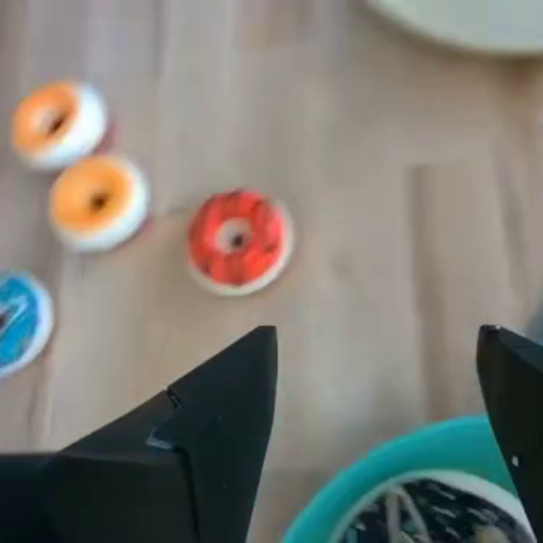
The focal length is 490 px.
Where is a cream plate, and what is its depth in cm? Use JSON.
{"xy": [510, 27], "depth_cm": 23.3}
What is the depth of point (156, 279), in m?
0.236
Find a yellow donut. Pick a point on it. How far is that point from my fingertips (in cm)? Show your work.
Where the fingertips would meet: pixel (390, 354), depth: about 10.9 cm
Yellow donut: pixel (100, 190), depth: about 23.4 cm
Ahead = object depth - fingertip depth = 23.4 - 10.9 = 12.5 cm
Right of the fingertips: about -12.6 cm
Down from the fingertips: about -5.7 cm
Distance = sqrt(ahead^2 + right^2 + down^2) = sqrt(12.5^2 + (-12.6)^2 + (-5.7)^2) = 18.6 cm
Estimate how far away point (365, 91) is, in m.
0.244
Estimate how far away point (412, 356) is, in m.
0.211
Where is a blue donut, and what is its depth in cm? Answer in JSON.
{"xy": [0, 314], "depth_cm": 22.5}
